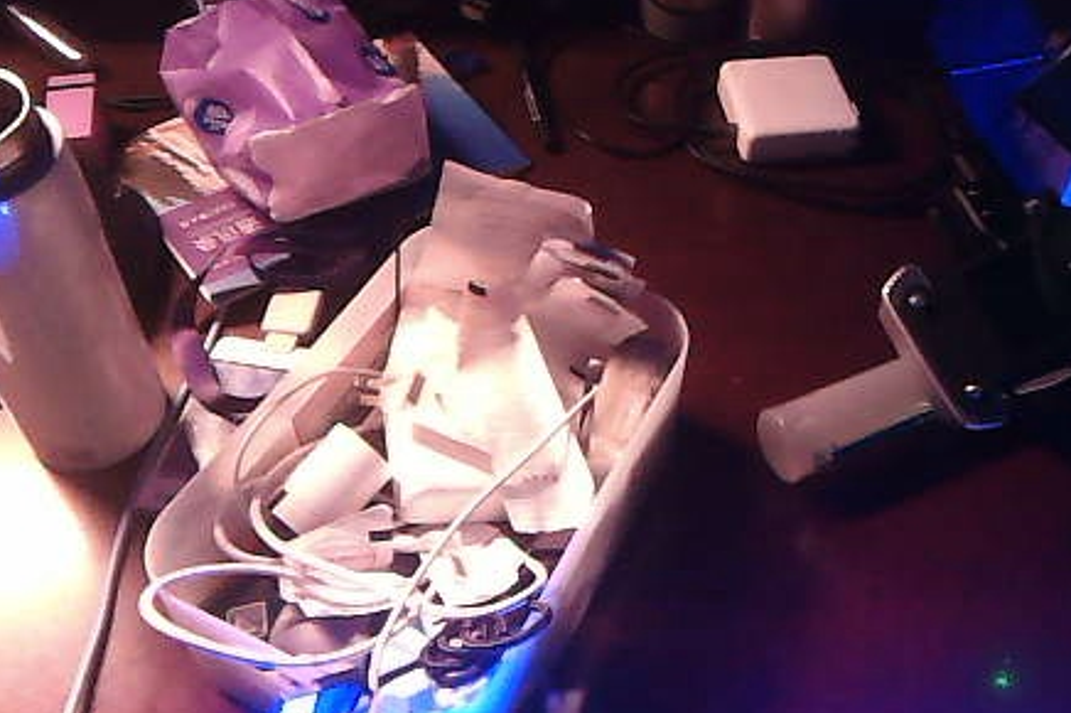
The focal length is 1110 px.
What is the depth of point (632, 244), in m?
0.669
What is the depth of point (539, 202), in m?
0.504
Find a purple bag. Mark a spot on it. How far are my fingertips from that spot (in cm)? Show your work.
Where the fingertips would meet: pixel (560, 706), depth ~ 9.5 cm
Purple bag: pixel (295, 106), depth ~ 60.4 cm
Forward = object depth - fingertip depth = 60.4 - 9.5 = 50.9 cm
Right of the fingertips ~ -19.2 cm
Down from the fingertips ~ -12.0 cm
Total distance = sqrt(forward**2 + right**2 + down**2) = sqrt(50.9**2 + (-19.2)**2 + (-12.0)**2) = 55.7 cm
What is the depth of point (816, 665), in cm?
50.5
